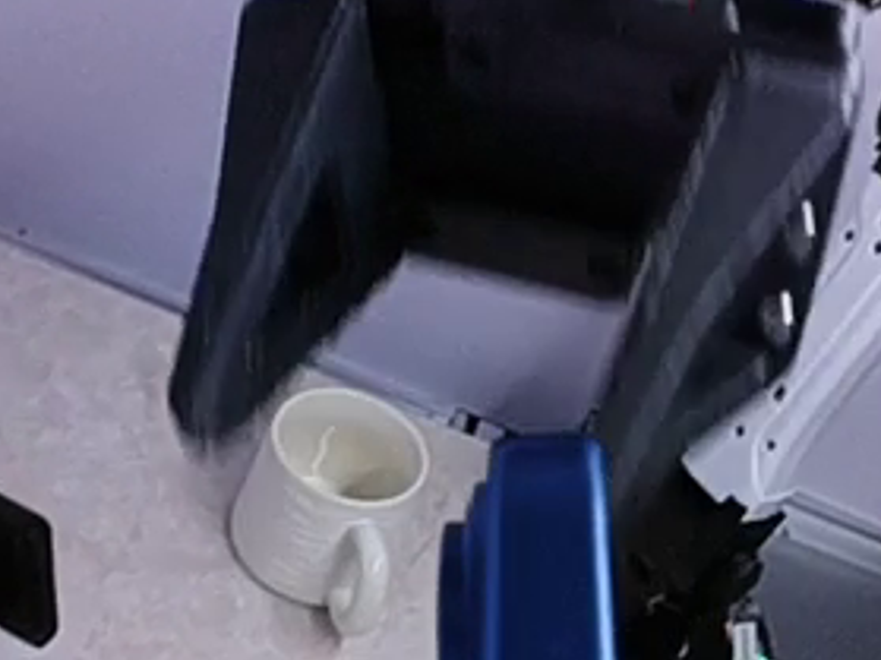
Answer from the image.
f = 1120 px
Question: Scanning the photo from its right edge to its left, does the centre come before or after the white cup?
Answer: before

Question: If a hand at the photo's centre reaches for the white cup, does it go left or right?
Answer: left

